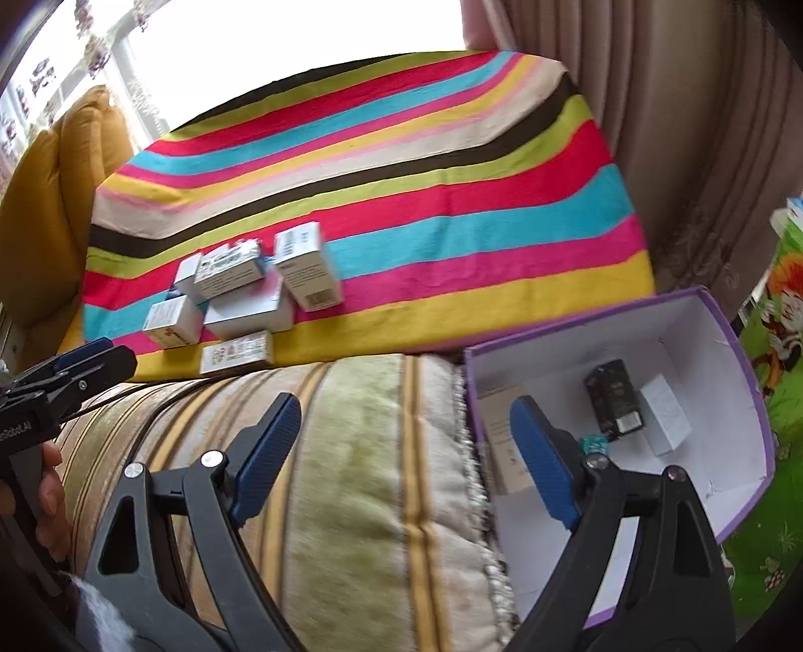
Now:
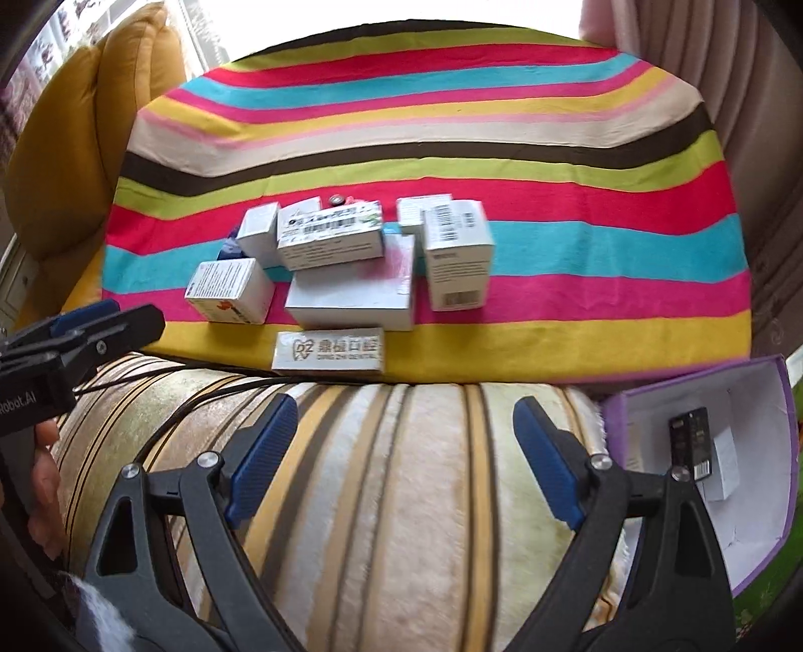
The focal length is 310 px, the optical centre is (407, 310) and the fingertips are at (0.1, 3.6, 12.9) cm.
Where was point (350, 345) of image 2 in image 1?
[247, 346]
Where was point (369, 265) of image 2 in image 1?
[255, 285]
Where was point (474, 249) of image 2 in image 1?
[304, 257]
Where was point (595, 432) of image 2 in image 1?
[447, 390]
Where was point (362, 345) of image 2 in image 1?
[254, 344]
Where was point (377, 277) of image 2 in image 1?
[259, 292]
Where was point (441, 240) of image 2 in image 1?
[283, 256]
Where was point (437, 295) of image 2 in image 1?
[301, 298]
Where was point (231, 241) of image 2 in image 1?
[175, 287]
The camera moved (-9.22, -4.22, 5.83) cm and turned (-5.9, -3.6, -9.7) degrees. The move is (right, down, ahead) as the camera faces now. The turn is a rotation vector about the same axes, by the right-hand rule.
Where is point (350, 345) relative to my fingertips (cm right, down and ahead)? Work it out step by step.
Match in image 1: (247, 346)
Lens distortion: too large to triangulate
Depth ≈ 20.3 cm
Right of the camera = (x - centre x) * depth / focal length = (350 - 407) * 20.3 / 310 = -3.7 cm
Down from the camera = (y - centre y) * depth / focal length = (345 - 310) * 20.3 / 310 = 2.3 cm
Offset = (right, down, depth) - fingertips = (-3.7, 2.3, 20.3) - (0.1, 3.6, 12.9) = (-3.8, -1.3, 7.4) cm
Between the fingers? no
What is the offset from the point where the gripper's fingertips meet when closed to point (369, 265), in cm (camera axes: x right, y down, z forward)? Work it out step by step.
Match in image 1: (255, 285)
Lens distortion: too large to triangulate
Depth ≈ 21.1 cm
Right of the camera = (x - centre x) * depth / focal length = (369 - 407) * 21.1 / 310 = -2.6 cm
Down from the camera = (y - centre y) * depth / focal length = (265 - 310) * 21.1 / 310 = -3.1 cm
Offset = (right, down, depth) - fingertips = (-2.6, -3.1, 21.1) - (0.1, 3.6, 12.9) = (-2.7, -6.7, 8.2) cm
Between the fingers? no
